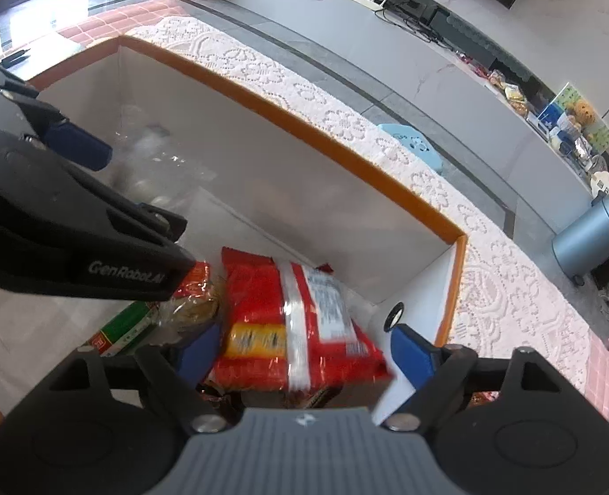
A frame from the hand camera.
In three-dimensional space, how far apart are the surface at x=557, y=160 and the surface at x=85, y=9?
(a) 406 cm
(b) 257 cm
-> (b)
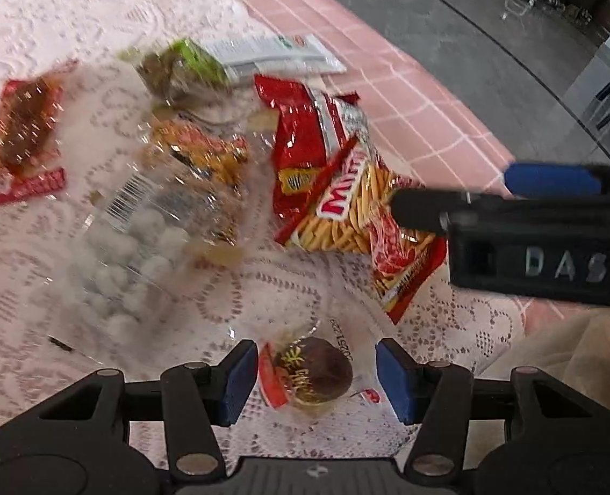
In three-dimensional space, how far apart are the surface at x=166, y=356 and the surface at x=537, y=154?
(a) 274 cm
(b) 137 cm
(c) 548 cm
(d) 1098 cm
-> (b)
